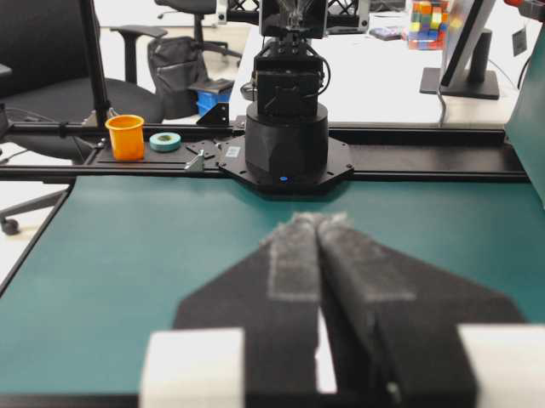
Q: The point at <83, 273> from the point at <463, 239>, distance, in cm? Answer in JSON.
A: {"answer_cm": 45}
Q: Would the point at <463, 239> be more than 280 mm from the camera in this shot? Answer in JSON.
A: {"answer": true}
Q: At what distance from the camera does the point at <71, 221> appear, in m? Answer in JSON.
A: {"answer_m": 0.69}
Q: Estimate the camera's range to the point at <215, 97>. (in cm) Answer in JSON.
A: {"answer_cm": 291}
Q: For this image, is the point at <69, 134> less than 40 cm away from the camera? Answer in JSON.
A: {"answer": false}
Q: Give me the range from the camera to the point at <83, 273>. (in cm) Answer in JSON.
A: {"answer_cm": 61}
